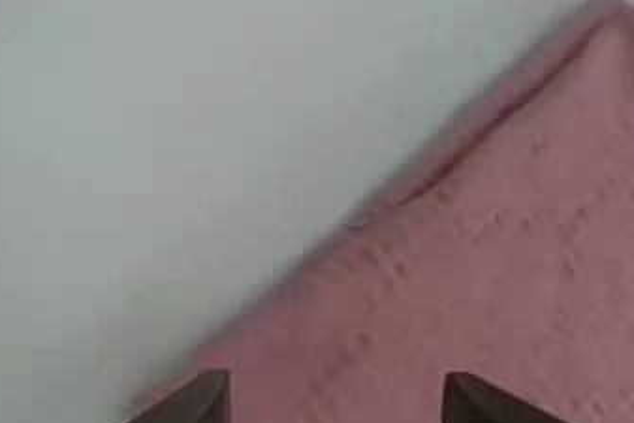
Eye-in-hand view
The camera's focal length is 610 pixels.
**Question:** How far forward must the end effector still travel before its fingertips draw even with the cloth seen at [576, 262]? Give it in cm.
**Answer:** 11.8 centimeters

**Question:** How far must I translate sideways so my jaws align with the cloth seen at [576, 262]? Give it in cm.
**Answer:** Right 10.0 centimeters

